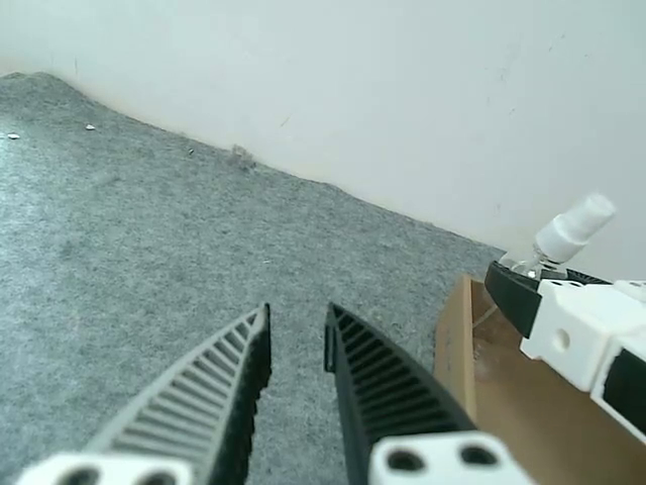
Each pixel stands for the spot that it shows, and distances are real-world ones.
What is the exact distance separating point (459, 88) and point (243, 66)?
0.213 m

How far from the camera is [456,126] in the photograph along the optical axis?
16.83 inches

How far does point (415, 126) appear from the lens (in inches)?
17.33

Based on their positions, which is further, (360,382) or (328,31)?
(328,31)

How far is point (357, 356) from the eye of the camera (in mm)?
107

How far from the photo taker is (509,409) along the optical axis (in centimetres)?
29.4

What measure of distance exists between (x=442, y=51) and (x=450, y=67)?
0.051ft

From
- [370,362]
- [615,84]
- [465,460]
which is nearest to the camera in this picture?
[465,460]

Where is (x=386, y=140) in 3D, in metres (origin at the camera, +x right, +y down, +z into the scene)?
(0.065, -0.105, 0.456)

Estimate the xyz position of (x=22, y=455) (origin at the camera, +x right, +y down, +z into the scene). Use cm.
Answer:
(-14.2, 9.9, 21.5)

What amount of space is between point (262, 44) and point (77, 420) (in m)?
0.359

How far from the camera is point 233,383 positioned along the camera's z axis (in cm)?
9.5

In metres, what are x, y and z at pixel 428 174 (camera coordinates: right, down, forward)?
(0.109, -0.072, 0.461)

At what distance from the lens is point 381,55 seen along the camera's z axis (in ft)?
1.349

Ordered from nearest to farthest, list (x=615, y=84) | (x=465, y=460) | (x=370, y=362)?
(x=465, y=460)
(x=370, y=362)
(x=615, y=84)

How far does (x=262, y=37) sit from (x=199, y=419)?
42.3 cm

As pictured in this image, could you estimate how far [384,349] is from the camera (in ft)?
0.351

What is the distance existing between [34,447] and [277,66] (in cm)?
37.1

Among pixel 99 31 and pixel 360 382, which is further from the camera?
pixel 99 31

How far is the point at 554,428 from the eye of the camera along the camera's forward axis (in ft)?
0.950

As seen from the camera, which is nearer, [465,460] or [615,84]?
[465,460]

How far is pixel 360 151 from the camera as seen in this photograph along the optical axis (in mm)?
470

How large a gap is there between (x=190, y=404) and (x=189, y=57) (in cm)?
45.8
